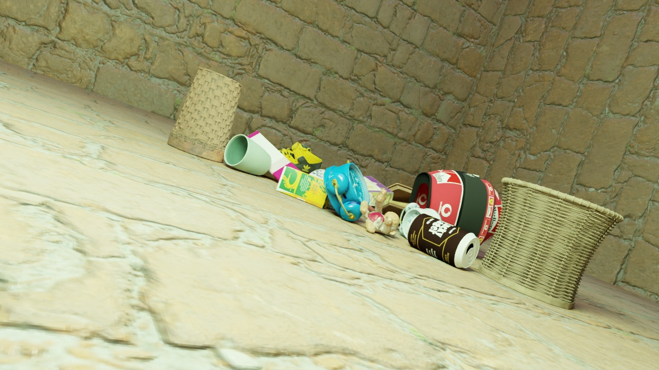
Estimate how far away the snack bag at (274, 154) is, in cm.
128.1
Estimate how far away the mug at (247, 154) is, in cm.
121.5
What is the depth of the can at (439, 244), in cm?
91.9
